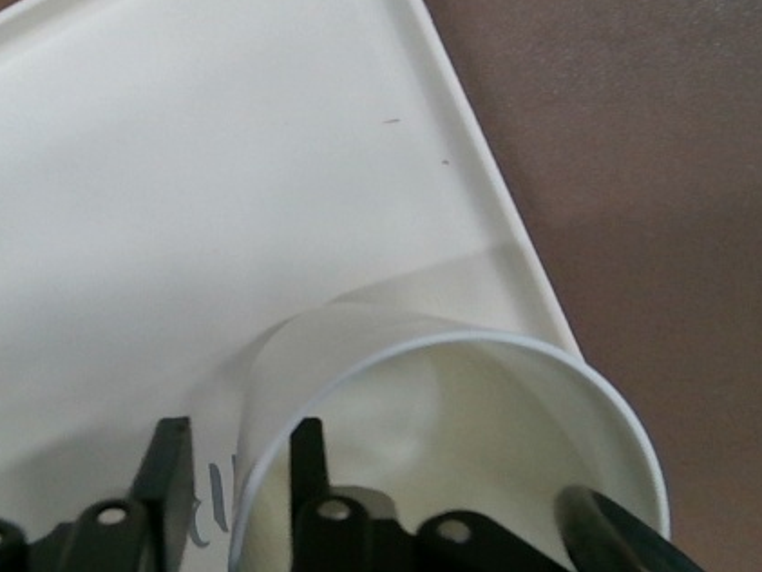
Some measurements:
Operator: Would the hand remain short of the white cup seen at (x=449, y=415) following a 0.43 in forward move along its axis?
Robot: Yes
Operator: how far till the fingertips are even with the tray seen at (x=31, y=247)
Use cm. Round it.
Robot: Roughly 6 cm ahead of the tips.
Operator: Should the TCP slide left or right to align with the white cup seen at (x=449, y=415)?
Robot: Hmm, right.
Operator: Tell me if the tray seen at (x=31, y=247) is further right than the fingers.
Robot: No
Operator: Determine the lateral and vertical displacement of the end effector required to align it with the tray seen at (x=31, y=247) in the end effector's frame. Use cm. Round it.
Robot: It's 7 cm to the left and 4 cm up in the gripper's frame.
